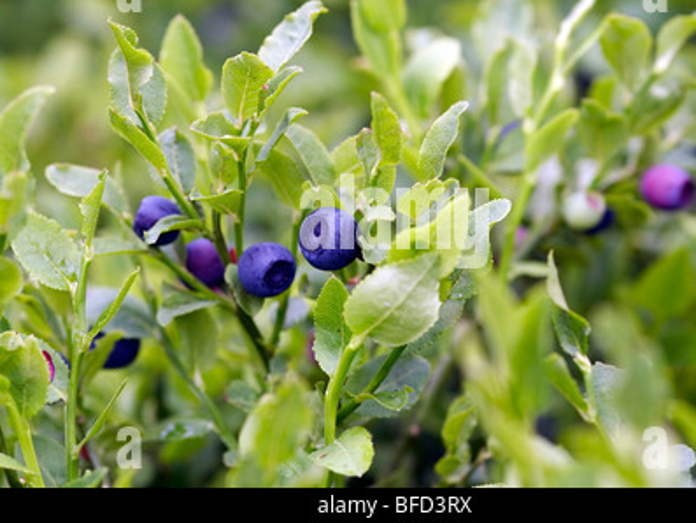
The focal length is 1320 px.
**I want to know how far the blueberry seen at column 328, row 239 is from the green leaf seen at column 567, row 318. In metres, please. Answer in JSON.**
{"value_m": 0.03}

**how far is point column 358, row 207 from the pale green new leaf seen at column 395, row 302 in real life
In metres, please. Answer in JSON.**
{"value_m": 0.02}

**Report the depth value at the green leaf seen at column 567, row 318. In metres, please. Answer in JSON.**
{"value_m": 0.18}

**how far apart point column 402, row 93 and point column 640, row 376
In metres, please. Answer in JSON.**
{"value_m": 0.10}

